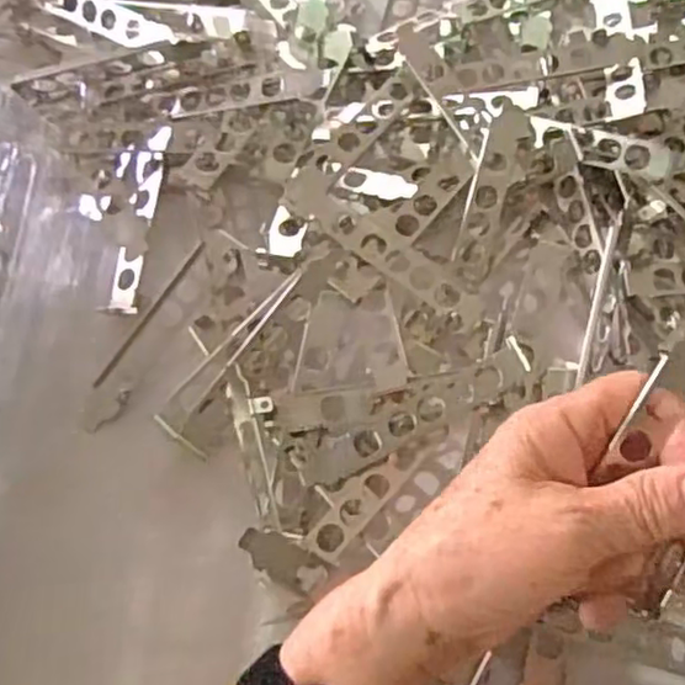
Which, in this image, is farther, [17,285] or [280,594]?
[17,285]

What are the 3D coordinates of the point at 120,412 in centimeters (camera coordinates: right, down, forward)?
(-11.1, 3.5, 40.8)

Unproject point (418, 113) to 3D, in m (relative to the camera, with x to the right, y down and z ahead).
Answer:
(0.045, -0.133, 0.438)

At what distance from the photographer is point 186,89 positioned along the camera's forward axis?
0.458 meters

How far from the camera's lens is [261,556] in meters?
0.347

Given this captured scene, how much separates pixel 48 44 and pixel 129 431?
25.7cm

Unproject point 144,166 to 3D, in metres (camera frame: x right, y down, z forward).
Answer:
(-0.109, -0.100, 0.449)

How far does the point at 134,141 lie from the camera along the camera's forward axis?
1.491ft

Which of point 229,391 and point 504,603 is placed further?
point 229,391

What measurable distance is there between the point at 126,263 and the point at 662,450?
0.969 ft

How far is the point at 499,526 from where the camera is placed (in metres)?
0.262

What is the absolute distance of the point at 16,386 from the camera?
0.391 meters

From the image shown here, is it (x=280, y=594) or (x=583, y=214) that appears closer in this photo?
(x=280, y=594)

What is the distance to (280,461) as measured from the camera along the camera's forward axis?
38.0cm

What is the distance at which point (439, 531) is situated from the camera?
0.273 m

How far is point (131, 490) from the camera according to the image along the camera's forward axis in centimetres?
39.5

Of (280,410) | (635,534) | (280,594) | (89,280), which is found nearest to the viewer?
(635,534)

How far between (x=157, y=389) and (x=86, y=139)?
15.6 cm

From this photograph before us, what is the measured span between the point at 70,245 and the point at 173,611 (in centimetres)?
19.4

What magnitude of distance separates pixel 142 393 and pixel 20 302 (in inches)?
2.85

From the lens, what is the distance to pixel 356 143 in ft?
1.401

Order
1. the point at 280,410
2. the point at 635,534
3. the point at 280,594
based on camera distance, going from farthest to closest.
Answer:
the point at 280,410, the point at 280,594, the point at 635,534

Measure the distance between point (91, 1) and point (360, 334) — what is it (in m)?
0.269
